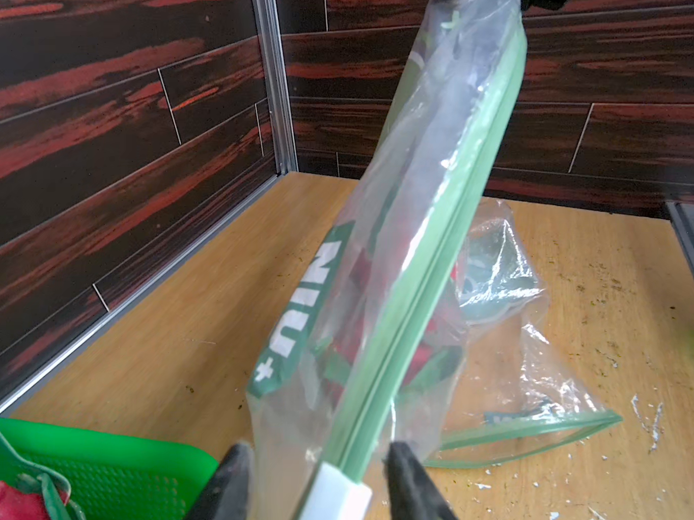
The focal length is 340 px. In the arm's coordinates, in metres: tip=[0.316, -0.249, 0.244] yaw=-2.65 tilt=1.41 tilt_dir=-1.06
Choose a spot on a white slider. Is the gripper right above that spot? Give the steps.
White slider: at (334, 515)
Where the gripper would land: (311, 458)
Gap right in the image ≈ 0.005 m
Gap up in the image ≈ -0.015 m
Image right, in the arm's axes = (cos(yaw), sin(yaw)) = (cos(-2.65), sin(-2.65)) = (-0.882, -0.472)
Image up, in the arm's axes = (-sin(yaw), cos(yaw)) = (0.472, -0.882)
Move = gap right × image right + gap up × image up = 0.005 × (-0.882, -0.472) + (-0.015) × (0.472, -0.882) = (-0.011, 0.011) m
Target = tip + move = (0.316, -0.249) + (-0.011, 0.011) = (0.305, -0.238) m
Distance to move = √((-0.011)² + 0.011²) = 0.016 m
Lined up (within 0.02 m)? 0.016 < 0.02, so yes
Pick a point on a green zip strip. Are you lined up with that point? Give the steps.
Green zip strip: at (435, 251)
Where the gripper would land: (311, 458)
Gap right in the image ≈ 0.042 m
Gap up in the image ≈ 0.038 m
Image right, in the arm's axes = (cos(yaw), sin(yaw)) = (cos(-2.65), sin(-2.65)) = (-0.882, -0.472)
Image up, in the arm's axes = (-sin(yaw), cos(yaw)) = (0.472, -0.882)
Move = gap right × image right + gap up × image up = 0.042 × (-0.882, -0.472) + 0.038 × (0.472, -0.882) = (-0.019, -0.053) m
Target = tip + move = (0.316, -0.249) + (-0.019, -0.053) = (0.297, -0.302) m
Distance to move = √((-0.019)² + (-0.053)²) = 0.056 m
Lined up (within 0.02 m)? 0.056 ≥ 0.02, so no
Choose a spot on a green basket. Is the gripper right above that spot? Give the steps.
Green basket: at (128, 441)
Where the gripper would land: (311, 458)
Gap right in the image ≈ -0.157 m
Gap up in the image ≈ 0.086 m
Image right, in the arm's axes = (cos(yaw), sin(yaw)) = (cos(-2.65), sin(-2.65)) = (-0.882, -0.472)
Image up, in the arm's axes = (-sin(yaw), cos(yaw)) = (0.472, -0.882)
Move = gap right × image right + gap up × image up = -0.157 × (-0.882, -0.472) + 0.086 × (0.472, -0.882) = (0.179, -0.002) m
Target = tip + move = (0.316, -0.249) + (0.179, -0.002) = (0.495, -0.251) m
Distance to move = √(0.179² + (-0.002)²) = 0.179 m
Lined up (within 0.02 m)? 0.179 ≥ 0.02, so no
